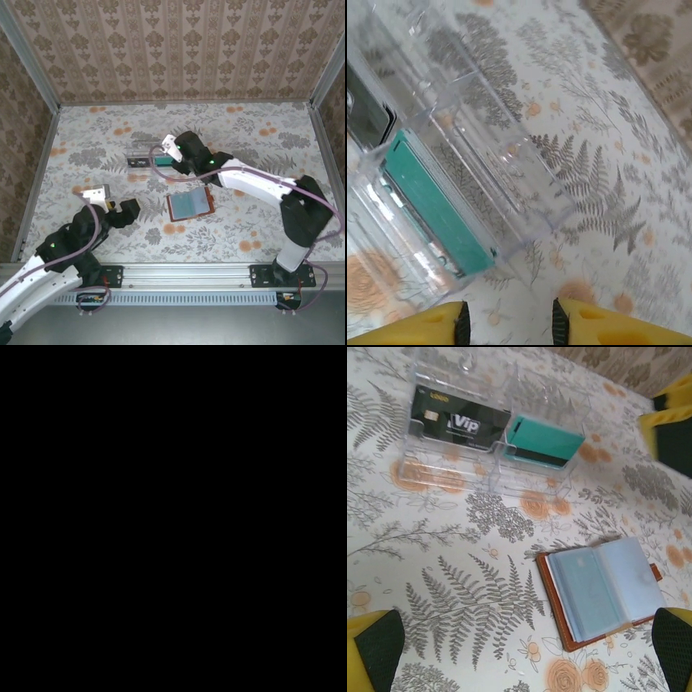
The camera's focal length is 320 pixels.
The teal credit card located at (437, 207) - right of the hand or not? True or false?

False

From the tips of the fingers, how far forward along the approach axis is the teal credit card located at (437, 207), in cm?

Around 9.6 cm

